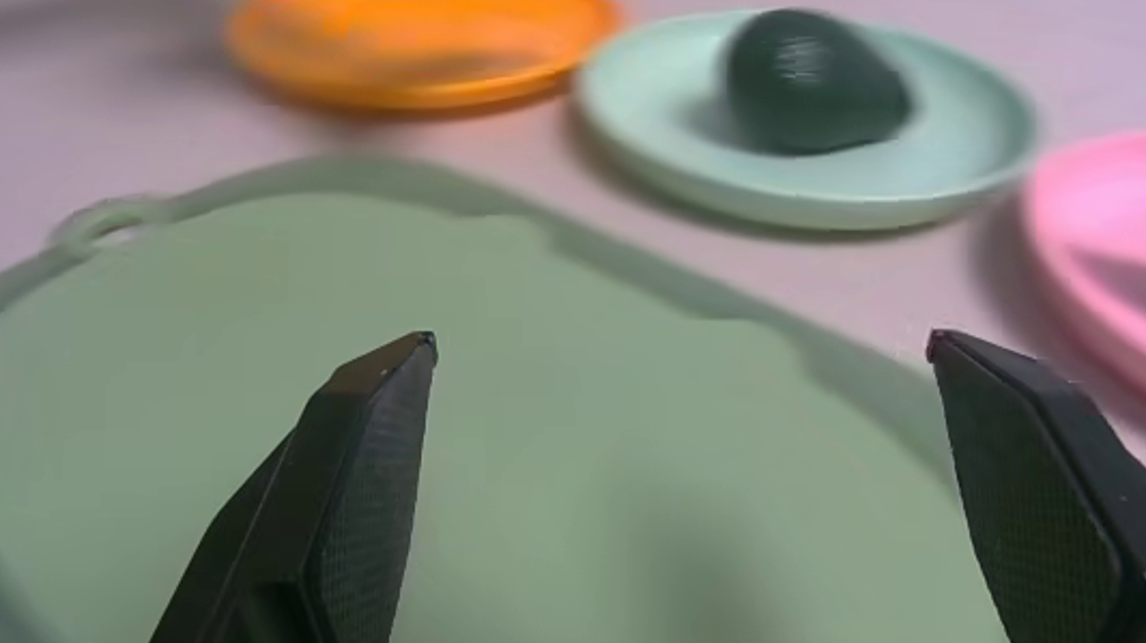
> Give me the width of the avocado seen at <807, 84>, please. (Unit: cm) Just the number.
6.9
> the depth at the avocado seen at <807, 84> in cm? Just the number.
30.9
